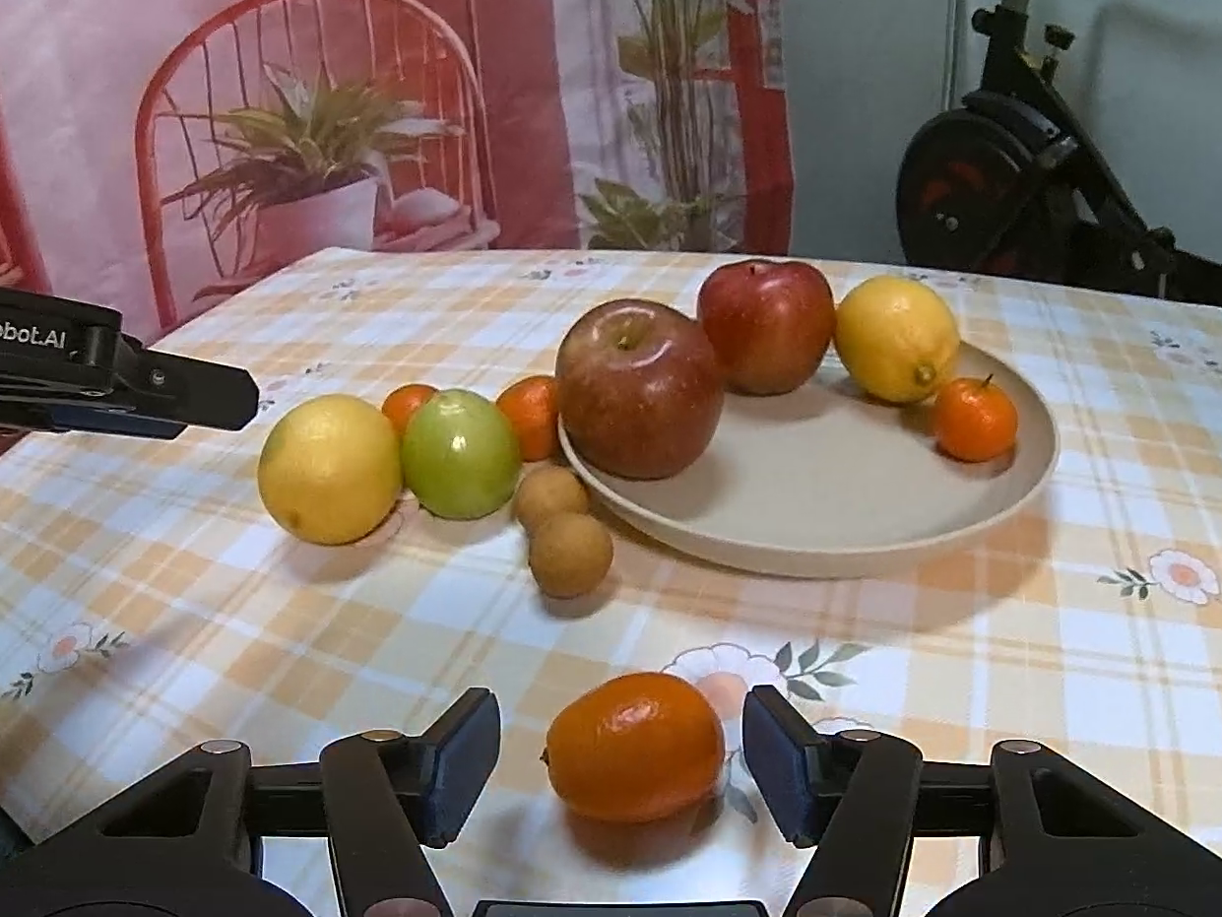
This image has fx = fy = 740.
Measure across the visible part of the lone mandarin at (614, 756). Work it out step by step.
Physical span ≈ 3.6 cm
Opposite edges: (548, 779), (719, 722)
Apparent span = √((719 − 548)² + (779 − 722)²) = 180 px
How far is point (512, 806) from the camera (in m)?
0.178
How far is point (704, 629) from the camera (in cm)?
22.2
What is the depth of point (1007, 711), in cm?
18.0
